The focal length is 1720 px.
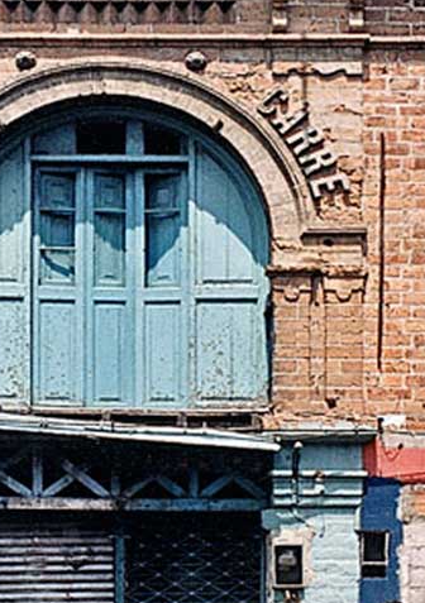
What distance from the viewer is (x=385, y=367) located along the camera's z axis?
13.0 metres

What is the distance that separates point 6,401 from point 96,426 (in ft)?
2.54

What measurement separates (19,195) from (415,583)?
13.6ft

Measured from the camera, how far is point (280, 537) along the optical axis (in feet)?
42.4

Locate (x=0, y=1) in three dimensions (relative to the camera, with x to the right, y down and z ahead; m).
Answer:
(-1.59, -2.25, 12.74)

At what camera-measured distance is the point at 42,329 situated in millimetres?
12862

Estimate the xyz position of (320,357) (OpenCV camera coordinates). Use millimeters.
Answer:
(800, 411, 12854)

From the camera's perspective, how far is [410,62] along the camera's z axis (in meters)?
13.0

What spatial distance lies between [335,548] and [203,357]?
5.64 ft

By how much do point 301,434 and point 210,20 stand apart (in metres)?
3.16

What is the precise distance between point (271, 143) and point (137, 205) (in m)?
1.11

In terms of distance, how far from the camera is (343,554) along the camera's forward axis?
42.4 feet

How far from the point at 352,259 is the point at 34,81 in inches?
107

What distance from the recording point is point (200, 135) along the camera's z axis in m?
13.0

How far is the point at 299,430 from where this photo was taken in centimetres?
1278

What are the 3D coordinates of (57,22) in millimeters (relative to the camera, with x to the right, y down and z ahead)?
(-1163, -2103, 12806)

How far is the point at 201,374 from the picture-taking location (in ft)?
42.5

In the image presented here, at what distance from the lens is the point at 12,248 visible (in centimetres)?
1287
